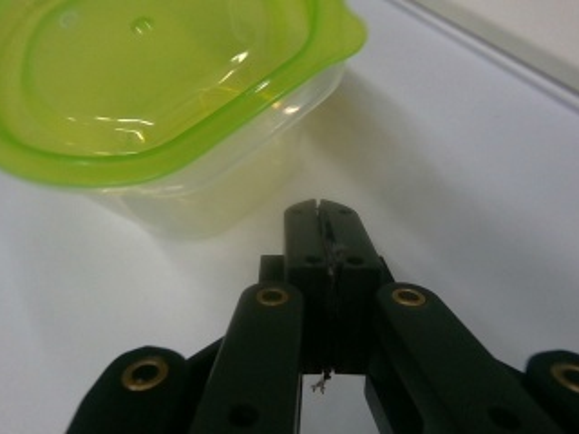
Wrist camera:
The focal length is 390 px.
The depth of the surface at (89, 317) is 128 mm.
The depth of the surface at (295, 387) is 51 mm.
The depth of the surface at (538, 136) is 146 mm.
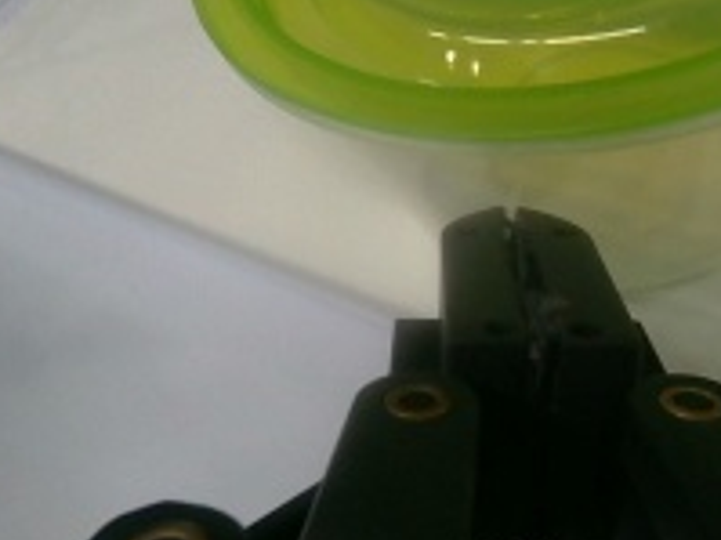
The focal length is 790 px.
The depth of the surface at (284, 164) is 179 mm.
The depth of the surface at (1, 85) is 234 mm.
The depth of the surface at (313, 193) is 171 mm.
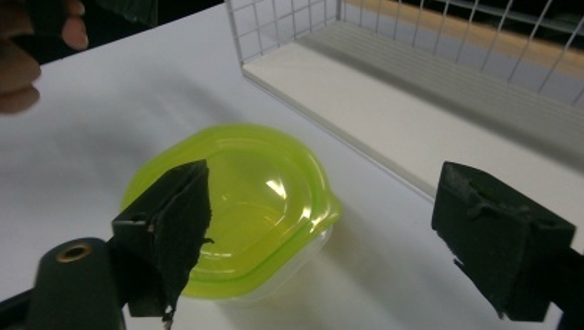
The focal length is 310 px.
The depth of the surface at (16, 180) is 264 mm.
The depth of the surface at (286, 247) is 137 mm.
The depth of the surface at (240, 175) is 197 mm.
